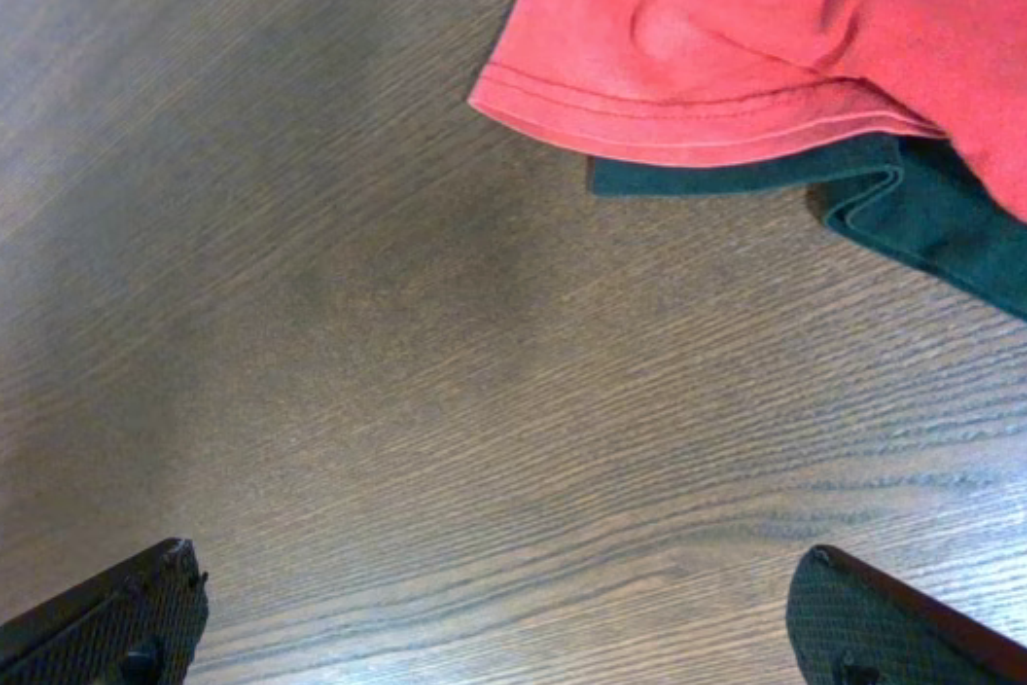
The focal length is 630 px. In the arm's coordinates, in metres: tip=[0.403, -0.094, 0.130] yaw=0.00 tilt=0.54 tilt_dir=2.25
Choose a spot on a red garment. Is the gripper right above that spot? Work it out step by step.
Red garment: pixel (660, 80)
Going straight down, the gripper lands at: (638, 436)
Gap right in the picture ~ 0.009 m
Gap up in the picture ~ 0.122 m
Picture right, in the arm's axes = (cos(yaw), sin(yaw)) = (cos(0.00), sin(0.00)) = (1.000, 0.000)
Picture up, in the arm's axes = (-sin(yaw), cos(yaw)) = (0.000, 1.000)
Move = gap right * picture right + gap up * picture up = 0.009 * (1.000, 0.000) + 0.122 * (0.000, 1.000) = (0.009, 0.122) m
Target = tip + move = (0.403, -0.094) + (0.009, 0.122) = (0.412, 0.028) m
Length of the move = sqrt(0.009**2 + 0.122**2) = 0.122 m
Lined up (within 0.02 m)? 0.122 >= 0.02, so no
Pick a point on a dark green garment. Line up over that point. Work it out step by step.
Dark green garment: pixel (911, 207)
Going straight down, the gripper lands at: (638, 436)
Gap right in the picture ~ 0.082 m
Gap up in the picture ~ 0.075 m
Picture right, in the arm's axes = (cos(yaw), sin(yaw)) = (cos(0.00), sin(0.00)) = (1.000, 0.000)
Picture up, in the arm's axes = (-sin(yaw), cos(yaw)) = (0.000, 1.000)
Move = gap right * picture right + gap up * picture up = 0.082 * (1.000, 0.000) + 0.075 * (0.000, 1.000) = (0.082, 0.075) m
Target = tip + move = (0.403, -0.094) + (0.082, 0.075) = (0.485, -0.019) m
Length of the move = sqrt(0.082**2 + 0.075**2) = 0.111 m
Lined up already (within 0.02 m)? 0.111 >= 0.02, so no
